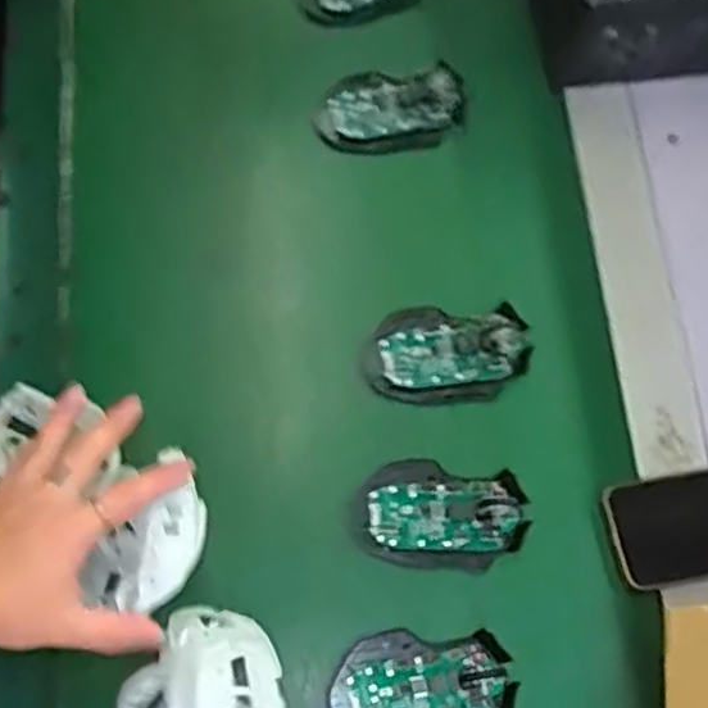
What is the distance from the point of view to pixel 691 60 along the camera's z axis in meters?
0.703

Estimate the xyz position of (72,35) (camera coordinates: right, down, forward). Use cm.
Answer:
(-23.5, -25.5, 72.8)

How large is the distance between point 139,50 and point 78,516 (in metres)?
0.459

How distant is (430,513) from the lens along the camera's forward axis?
0.553 meters

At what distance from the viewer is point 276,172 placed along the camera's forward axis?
712 millimetres

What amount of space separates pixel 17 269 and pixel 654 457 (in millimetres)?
478

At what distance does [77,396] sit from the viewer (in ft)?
1.743

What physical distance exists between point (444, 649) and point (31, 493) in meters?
0.273

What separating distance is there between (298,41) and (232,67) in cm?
5.8

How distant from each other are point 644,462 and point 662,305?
0.133 metres

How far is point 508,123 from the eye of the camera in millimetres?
705

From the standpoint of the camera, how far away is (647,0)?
658 mm

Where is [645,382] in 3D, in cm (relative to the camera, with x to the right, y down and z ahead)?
(20.6, 2.6, 61.3)

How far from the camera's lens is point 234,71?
739 millimetres

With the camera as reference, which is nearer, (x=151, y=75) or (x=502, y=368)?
(x=502, y=368)

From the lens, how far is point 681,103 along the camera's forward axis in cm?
71.2

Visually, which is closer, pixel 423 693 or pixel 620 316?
pixel 423 693

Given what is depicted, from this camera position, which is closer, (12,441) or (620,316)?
(12,441)

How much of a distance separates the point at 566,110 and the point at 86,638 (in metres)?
0.538

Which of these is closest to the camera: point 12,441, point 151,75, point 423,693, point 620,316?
point 423,693

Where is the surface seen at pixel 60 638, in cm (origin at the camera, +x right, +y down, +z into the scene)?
(-16.9, 16.3, 44.6)

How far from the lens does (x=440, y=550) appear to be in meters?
0.546

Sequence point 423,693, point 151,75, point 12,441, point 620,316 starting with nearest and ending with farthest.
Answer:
point 423,693, point 12,441, point 620,316, point 151,75
